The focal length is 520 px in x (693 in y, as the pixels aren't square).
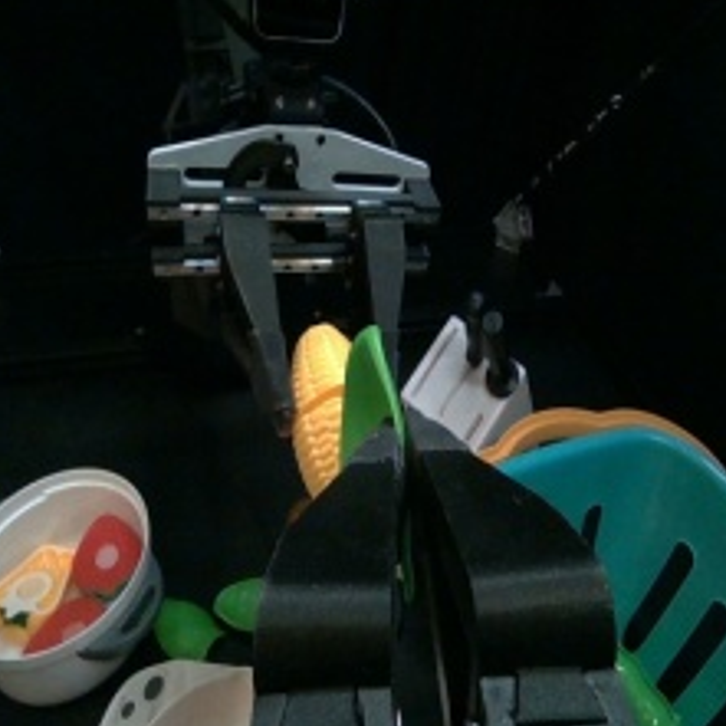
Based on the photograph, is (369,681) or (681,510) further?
(681,510)

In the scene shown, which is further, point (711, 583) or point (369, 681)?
point (711, 583)

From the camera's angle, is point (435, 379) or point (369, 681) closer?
point (369, 681)

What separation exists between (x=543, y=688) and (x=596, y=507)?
22.7 cm

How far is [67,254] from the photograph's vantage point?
51.8cm

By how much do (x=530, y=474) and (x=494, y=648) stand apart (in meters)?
0.19

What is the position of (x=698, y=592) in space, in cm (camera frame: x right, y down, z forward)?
(16.8, 8.6, 24.9)

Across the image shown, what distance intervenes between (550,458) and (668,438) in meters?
0.06

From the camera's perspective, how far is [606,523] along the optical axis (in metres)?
0.28

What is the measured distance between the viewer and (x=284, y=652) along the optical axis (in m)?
0.07

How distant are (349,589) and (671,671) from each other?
0.27 meters

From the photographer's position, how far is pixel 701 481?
243 millimetres

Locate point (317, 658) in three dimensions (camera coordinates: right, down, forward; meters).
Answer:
(-0.006, 0.030, 0.070)

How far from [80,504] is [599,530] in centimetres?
30.4

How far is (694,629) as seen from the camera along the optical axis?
0.824 feet

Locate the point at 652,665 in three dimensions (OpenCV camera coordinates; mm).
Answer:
(156, 123, 269)

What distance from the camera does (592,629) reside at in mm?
70

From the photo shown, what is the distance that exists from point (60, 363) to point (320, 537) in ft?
1.42

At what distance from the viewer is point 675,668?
260mm

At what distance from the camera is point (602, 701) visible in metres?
0.07

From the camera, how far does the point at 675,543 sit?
0.846ft
